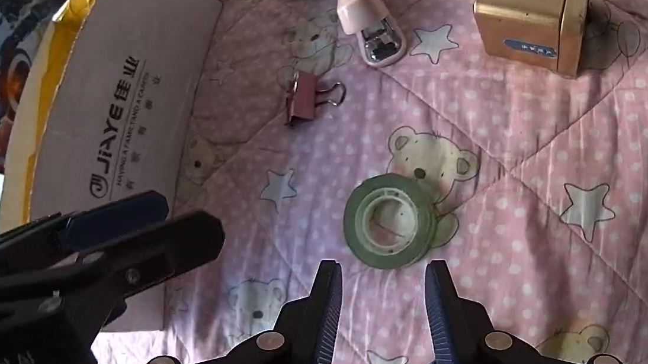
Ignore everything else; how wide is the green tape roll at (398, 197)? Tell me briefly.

The green tape roll at (398, 197) is roughly 4.9 centimeters across.

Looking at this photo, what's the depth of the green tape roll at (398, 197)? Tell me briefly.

The green tape roll at (398, 197) has a depth from the camera of 18.6 centimeters.

